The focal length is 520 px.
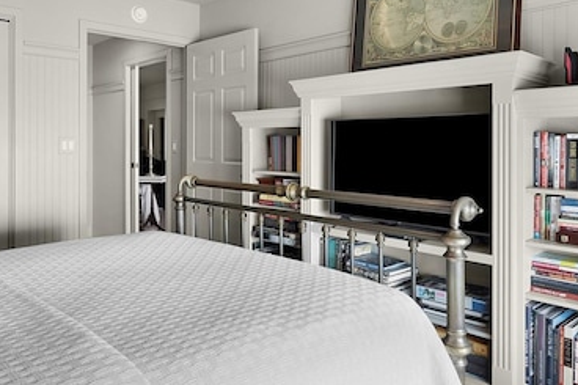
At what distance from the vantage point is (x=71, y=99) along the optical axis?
3798 mm

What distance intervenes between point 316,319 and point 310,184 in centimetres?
197

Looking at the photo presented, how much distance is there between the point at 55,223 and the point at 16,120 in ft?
2.62

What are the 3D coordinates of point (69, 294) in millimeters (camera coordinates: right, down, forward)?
(-587, 270, 1399)

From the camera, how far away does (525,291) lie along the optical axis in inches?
90.3

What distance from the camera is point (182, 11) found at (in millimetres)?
4372

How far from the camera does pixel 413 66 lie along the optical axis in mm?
2520

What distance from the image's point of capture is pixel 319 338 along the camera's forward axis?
1.12m

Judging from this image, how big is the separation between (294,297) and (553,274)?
1454 millimetres

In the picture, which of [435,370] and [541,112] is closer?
[435,370]

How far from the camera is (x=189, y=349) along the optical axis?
3.31ft

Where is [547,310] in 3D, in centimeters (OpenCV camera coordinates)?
(112, 51, 230)

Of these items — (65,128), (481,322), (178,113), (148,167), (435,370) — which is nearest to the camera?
(435,370)

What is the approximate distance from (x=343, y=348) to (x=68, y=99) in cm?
334

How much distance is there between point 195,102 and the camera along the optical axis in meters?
4.35

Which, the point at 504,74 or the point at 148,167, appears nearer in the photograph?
the point at 504,74

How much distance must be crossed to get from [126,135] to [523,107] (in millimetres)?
4255

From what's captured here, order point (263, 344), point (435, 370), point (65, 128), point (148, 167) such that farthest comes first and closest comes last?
point (148, 167) > point (65, 128) > point (435, 370) > point (263, 344)

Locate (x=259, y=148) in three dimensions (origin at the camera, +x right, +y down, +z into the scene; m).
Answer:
(-0.21, -0.32, 3.67)

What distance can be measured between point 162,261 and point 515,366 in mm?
1616

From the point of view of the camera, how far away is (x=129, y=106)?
547cm

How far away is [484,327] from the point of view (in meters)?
2.48

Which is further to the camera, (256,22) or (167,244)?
(256,22)
